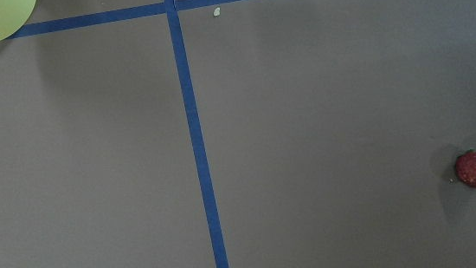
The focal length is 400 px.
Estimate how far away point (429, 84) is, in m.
0.366
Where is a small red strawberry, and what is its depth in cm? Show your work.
Position in the image: (469, 165)
Endpoints: (469, 150), (469, 186)
Span in the image = 186 − 150 = 36 px
Real span ≈ 3.0 cm
Depth = focal length × real span ÷ span in the image = 400 × 3.0 ÷ 36 = 33.3 cm
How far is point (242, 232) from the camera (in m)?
0.332
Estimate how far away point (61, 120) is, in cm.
33.0
